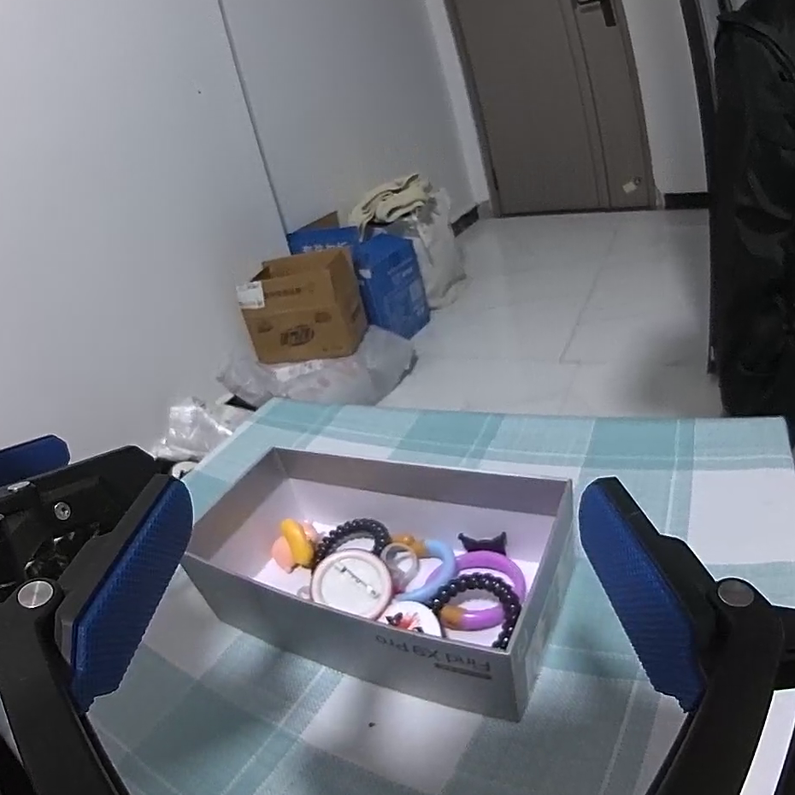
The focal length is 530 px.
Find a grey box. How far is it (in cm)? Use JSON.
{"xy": [432, 503], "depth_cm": 27.0}
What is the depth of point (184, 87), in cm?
113.5
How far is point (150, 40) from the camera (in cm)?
103.1
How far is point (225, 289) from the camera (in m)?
1.297
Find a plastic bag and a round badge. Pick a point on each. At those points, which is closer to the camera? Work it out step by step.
Plastic bag: at (361, 379), depth ≈ 121.7 cm
Round badge: at (351, 580), depth ≈ 24.2 cm
Compare the depths: 24.2 < 121.7
Answer: round badge
